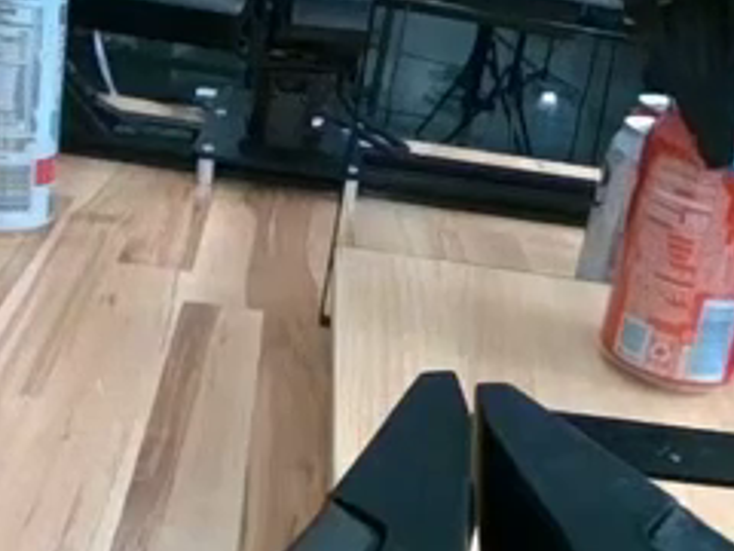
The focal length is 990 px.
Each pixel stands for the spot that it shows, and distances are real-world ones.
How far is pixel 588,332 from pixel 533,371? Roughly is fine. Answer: Around 7cm
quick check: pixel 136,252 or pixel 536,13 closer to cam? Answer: Pixel 136,252
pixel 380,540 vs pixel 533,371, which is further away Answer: Pixel 533,371
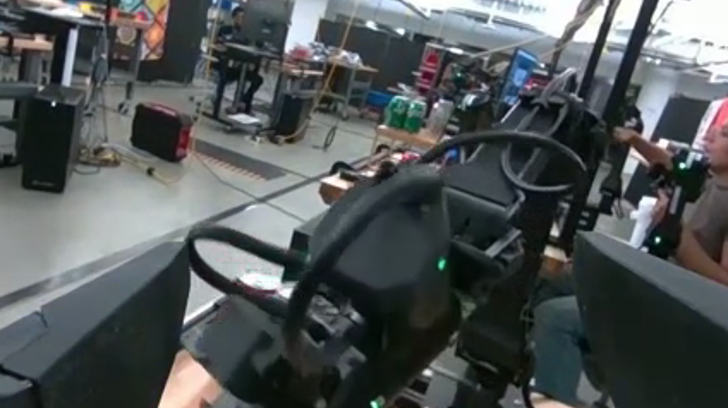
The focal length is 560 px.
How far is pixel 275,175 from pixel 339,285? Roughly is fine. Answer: Around 456cm
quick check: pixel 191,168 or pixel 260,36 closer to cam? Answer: Pixel 191,168
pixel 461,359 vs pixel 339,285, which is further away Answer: Pixel 461,359
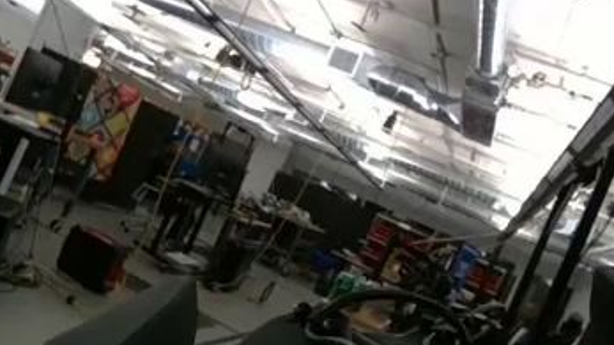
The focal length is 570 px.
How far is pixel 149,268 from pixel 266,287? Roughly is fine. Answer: Around 119cm
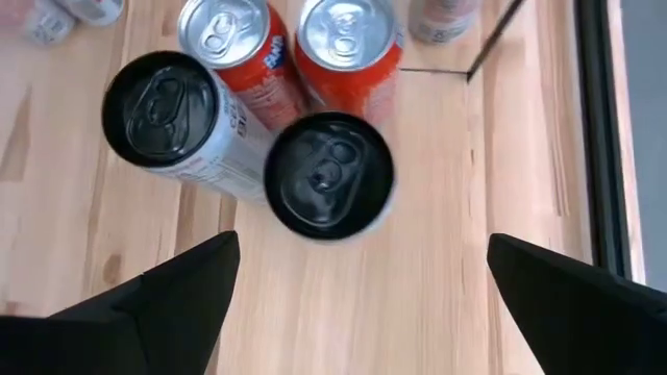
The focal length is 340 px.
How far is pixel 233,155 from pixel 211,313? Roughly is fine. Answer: Around 10cm
